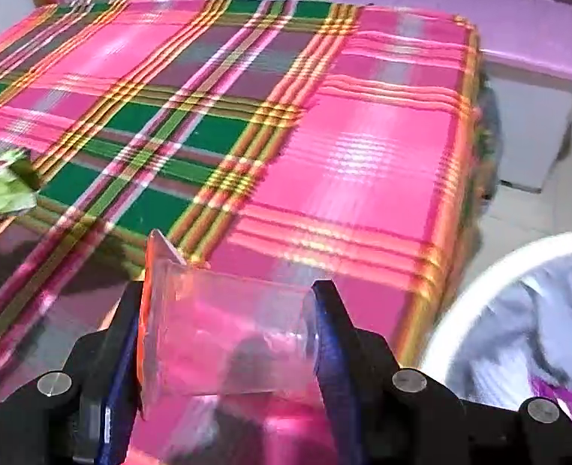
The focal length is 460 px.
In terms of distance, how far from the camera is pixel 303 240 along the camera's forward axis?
0.767 feet

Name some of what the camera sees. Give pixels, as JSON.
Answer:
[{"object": "clear cup", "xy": [230, 345]}]

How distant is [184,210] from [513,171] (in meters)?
0.819

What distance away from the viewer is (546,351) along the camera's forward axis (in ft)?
0.932

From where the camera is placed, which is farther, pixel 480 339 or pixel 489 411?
pixel 480 339

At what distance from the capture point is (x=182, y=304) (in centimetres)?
9.8

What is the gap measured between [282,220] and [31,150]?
0.215 meters

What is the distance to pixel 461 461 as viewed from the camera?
0.063 meters

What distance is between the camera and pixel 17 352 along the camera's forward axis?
0.201 meters

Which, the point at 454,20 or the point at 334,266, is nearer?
the point at 334,266

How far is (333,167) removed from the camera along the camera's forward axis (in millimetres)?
266

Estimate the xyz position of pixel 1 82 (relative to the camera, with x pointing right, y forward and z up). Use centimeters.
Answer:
(-30.4, 40.9, 15.7)

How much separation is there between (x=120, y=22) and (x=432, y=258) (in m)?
0.428

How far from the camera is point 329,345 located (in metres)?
0.099

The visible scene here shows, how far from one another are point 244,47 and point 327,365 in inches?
13.31

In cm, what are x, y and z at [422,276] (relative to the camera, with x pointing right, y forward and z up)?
(6.5, 21.3, -2.2)

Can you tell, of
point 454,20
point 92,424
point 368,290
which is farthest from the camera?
point 454,20

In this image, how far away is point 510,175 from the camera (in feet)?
2.897
